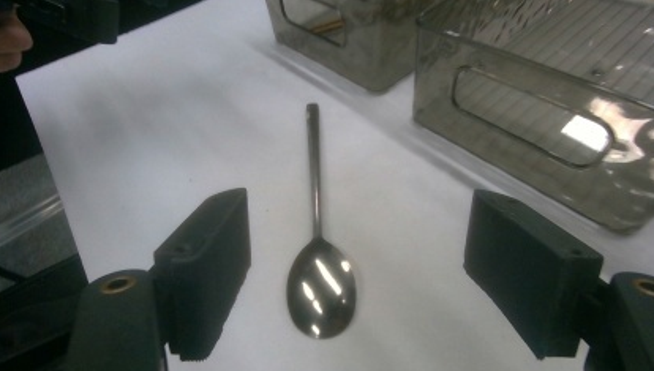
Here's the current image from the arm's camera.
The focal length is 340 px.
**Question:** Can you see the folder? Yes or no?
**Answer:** no

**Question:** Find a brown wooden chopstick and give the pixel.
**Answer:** I can't find the brown wooden chopstick in this picture.

